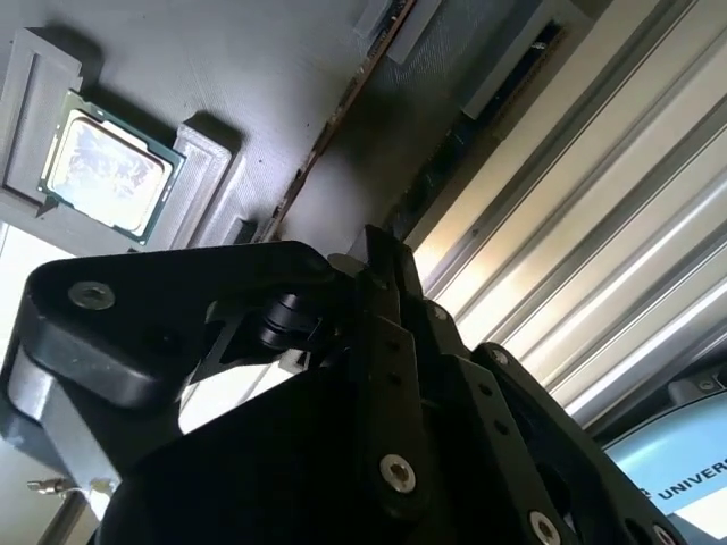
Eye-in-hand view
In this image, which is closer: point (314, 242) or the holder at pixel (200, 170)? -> The holder at pixel (200, 170)
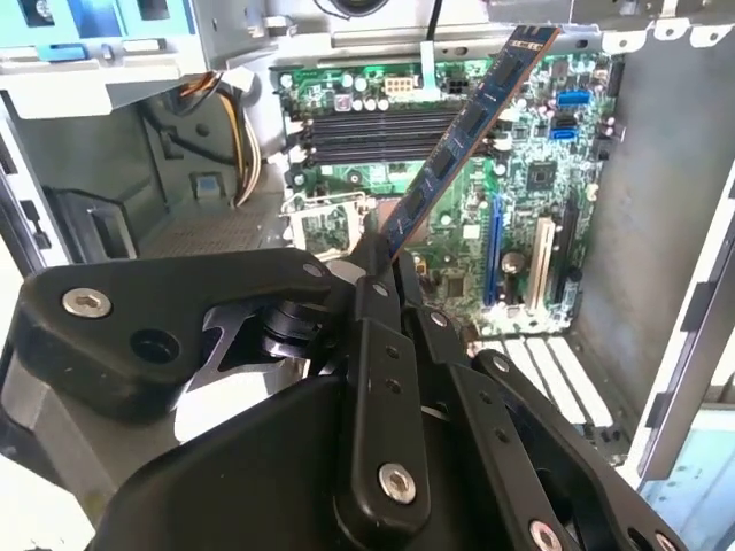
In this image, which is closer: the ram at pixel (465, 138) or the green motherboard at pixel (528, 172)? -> The ram
